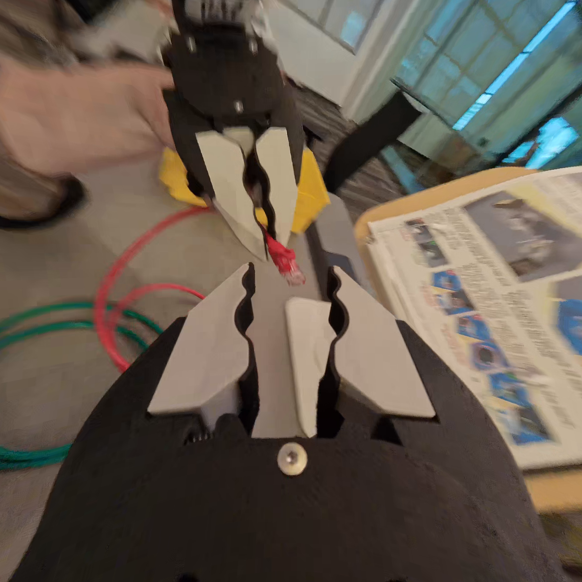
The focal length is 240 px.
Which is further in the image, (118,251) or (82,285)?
(118,251)

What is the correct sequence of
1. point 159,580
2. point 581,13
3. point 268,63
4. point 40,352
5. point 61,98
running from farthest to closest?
point 581,13 → point 40,352 → point 61,98 → point 268,63 → point 159,580

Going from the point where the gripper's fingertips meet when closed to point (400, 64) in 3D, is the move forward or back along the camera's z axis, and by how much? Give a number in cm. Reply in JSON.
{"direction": "forward", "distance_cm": 391.1}

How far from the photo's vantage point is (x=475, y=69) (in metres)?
4.357

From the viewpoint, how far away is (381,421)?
0.205ft

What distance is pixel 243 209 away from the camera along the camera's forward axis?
17.1 cm

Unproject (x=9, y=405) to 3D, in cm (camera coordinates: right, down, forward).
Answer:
(-24.5, 10.0, 21.3)

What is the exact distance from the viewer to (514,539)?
4.3 cm

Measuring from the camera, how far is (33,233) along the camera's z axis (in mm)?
300

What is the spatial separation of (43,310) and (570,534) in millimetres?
2704

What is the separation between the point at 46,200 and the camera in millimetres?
279

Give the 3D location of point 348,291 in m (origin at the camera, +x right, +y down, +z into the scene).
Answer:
(0.025, 0.000, 0.108)

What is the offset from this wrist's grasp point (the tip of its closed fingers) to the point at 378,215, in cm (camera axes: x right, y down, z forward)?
(12.5, -9.3, 19.7)

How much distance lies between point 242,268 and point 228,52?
148mm

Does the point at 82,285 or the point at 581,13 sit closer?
the point at 82,285

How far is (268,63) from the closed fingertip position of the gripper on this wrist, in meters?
0.143

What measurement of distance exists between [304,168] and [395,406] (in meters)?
0.626

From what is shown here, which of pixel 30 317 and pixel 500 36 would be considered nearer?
pixel 30 317

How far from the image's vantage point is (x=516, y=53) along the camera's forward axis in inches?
167.19

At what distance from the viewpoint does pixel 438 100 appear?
4.690 m

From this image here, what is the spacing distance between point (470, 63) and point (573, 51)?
5.937 feet

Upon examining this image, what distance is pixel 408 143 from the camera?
4988 millimetres

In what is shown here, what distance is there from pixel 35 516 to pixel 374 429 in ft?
0.937

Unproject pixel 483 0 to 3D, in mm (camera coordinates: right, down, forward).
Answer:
(2888, -4357, 3661)

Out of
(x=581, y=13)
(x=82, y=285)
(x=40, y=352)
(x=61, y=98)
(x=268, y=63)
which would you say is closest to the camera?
(x=268, y=63)

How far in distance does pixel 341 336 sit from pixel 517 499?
52mm

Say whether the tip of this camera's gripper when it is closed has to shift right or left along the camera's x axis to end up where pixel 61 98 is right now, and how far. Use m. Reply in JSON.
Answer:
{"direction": "left", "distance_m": 0.197}
